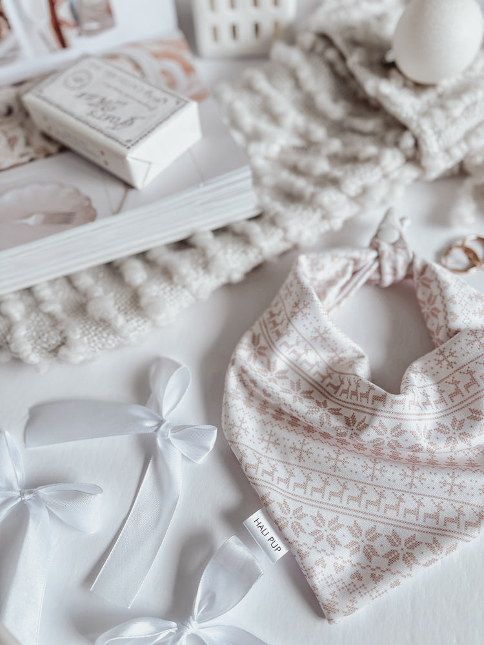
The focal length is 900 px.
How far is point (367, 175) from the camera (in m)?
0.54
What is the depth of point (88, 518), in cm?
45.2
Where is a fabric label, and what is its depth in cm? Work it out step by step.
Position in the image: (266, 535)
Opposite edges: (252, 515), (281, 556)
Size in the image = √((281 - 252)² + (556 - 515)²) = 50 px
Physical size ≈ 2.5 cm
Depth = focal length · physical size / size in the image = 900 · 2.5 / 50 = 45.0 cm
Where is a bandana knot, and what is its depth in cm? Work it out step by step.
Position in the image: (392, 251)
Opposite edges: (389, 286), (393, 209)
Size in the image = √((393 - 389)² + (286 - 209)²) = 77 px
Physical size ≈ 4.3 cm
Depth = focal length · physical size / size in the image = 900 · 4.3 / 77 = 50.3 cm
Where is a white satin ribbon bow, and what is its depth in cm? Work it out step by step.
Position in the image: (155, 476)
Opposite edges: (130, 605), (155, 362)
Size in the image = √((155 - 130)² + (605 - 362)²) = 244 px
Physical size ≈ 12.8 cm
Depth = focal length · physical size / size in the image = 900 · 12.8 / 244 = 47.2 cm
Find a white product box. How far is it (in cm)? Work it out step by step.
Position in the image: (114, 119)
Opposite edges: (29, 90), (191, 144)
Size in the image = √((191 - 29)² + (144 - 90)²) = 171 px
Physical size ≈ 9.8 cm
Depth = focal length · physical size / size in the image = 900 · 9.8 / 171 = 51.6 cm
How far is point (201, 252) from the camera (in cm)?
52.4
